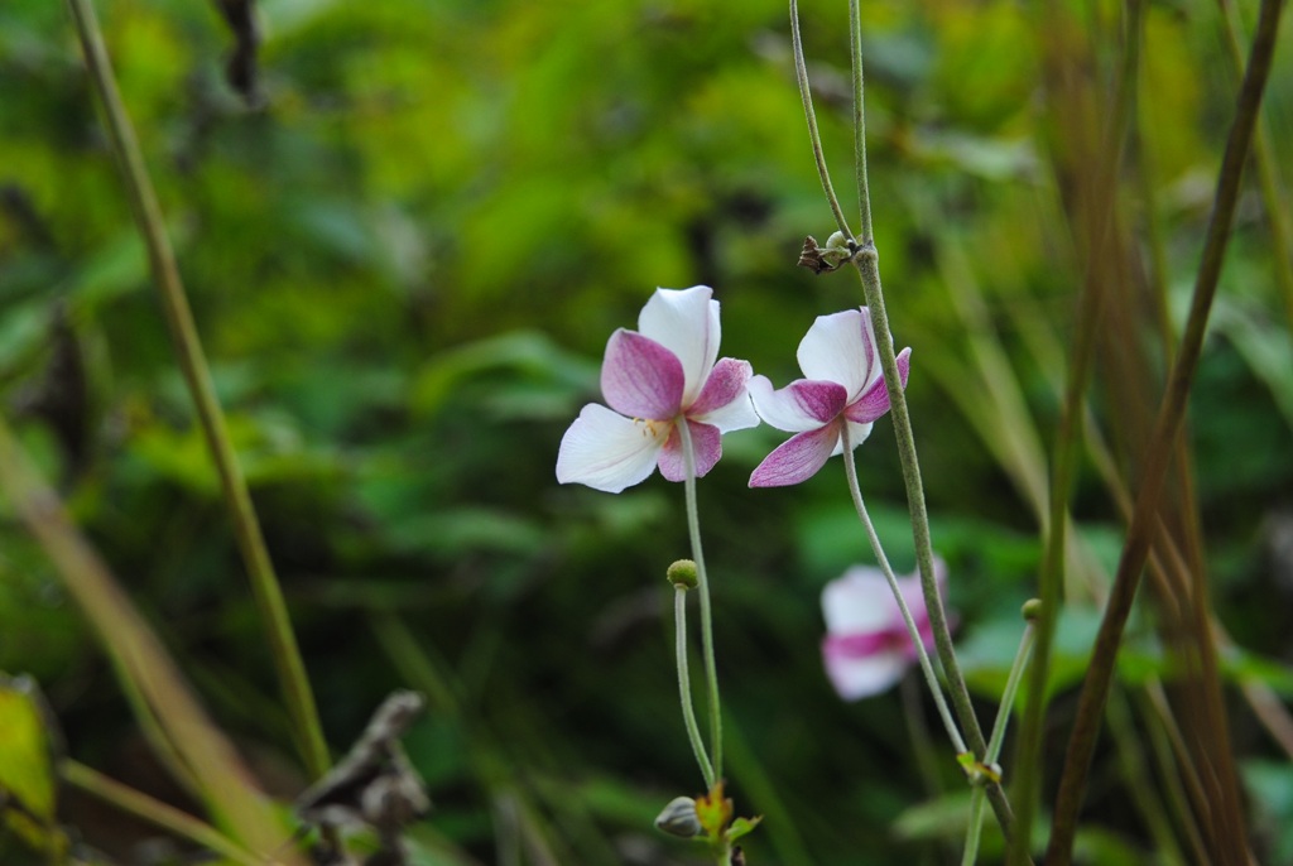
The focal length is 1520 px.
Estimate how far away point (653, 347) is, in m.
0.399
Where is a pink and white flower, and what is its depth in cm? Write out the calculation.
Pixel: (658, 397)
Endpoints: (594, 487), (717, 304)
Apparent size = √((717 − 594)² + (487 − 304)²) = 220 px
Actual size ≈ 6.0 cm
Depth = focal length × actual size ÷ apparent size = 1520 × 6.0 ÷ 220 = 41.5 cm
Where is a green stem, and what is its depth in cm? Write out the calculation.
Pixel: (921, 524)
Endpoints: (864, 250), (1009, 833)
Apparent size = √((1009 − 864)² + (833 − 250)²) = 601 px
Actual size ≈ 14.8 cm
Depth = focal length × actual size ÷ apparent size = 1520 × 14.8 ÷ 601 = 37.4 cm
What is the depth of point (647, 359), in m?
0.400
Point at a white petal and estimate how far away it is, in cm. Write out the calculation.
Pixel: (686, 331)
Endpoints: (671, 288), (700, 391)
Apparent size = √((700 − 671)² + (391 − 288)²) = 107 px
Actual size ≈ 2.9 cm
Depth = focal length × actual size ÷ apparent size = 1520 × 2.9 ÷ 107 = 41.2 cm
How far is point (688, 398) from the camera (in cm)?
41.6
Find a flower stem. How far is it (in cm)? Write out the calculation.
Pixel: (703, 600)
Endpoints: (683, 419), (721, 778)
Apparent size = √((721 − 683)² + (778 − 419)²) = 361 px
Actual size ≈ 9.1 cm
Depth = focal length × actual size ÷ apparent size = 1520 × 9.1 ÷ 361 = 38.3 cm
